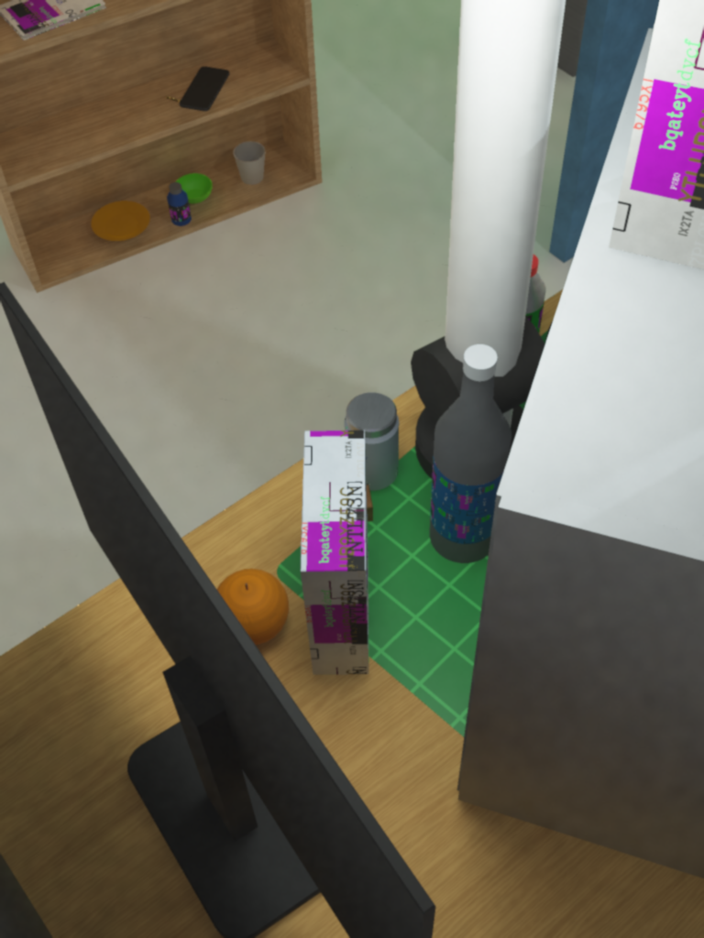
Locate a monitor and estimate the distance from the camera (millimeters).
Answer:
(224, 717), 884 millimeters

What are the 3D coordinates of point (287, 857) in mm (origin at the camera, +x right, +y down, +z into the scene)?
(-60, 364, 1077)

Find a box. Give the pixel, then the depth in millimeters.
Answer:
(335, 551), 1035 millimeters

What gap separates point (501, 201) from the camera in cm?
100.5

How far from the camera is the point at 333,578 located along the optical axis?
3.394ft

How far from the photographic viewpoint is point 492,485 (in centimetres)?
115.7

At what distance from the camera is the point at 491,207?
1.013 m

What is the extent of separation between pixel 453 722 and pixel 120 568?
1.214 ft

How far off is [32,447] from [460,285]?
1569 millimetres

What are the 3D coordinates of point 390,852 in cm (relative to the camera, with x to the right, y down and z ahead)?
(2.0, 20.2, 60.7)

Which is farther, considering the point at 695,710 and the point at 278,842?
the point at 278,842

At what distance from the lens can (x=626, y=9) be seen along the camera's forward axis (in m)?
2.235

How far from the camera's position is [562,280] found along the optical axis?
106.47 inches

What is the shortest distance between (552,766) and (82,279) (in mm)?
2071

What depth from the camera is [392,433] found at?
1.256 meters

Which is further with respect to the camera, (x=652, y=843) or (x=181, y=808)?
(x=181, y=808)

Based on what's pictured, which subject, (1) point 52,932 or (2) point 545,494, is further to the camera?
(1) point 52,932

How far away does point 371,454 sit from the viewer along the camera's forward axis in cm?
126.7

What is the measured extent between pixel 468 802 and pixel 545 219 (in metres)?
1.989
